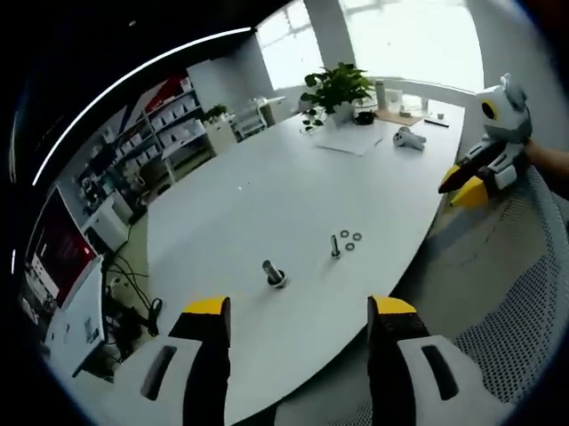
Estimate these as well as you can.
- the counter seen at [267, 195] depth from viewpoint: 586 mm
- camera depth of the threaded stud seen at [335, 246]: 339 mm
- the threaded stud seen at [335, 246] → the potted plant seen at [337, 89] length: 882 mm
- range to point [176, 114]: 3781 mm
- the potted plant seen at [337, 89] depth (from camera): 816 mm
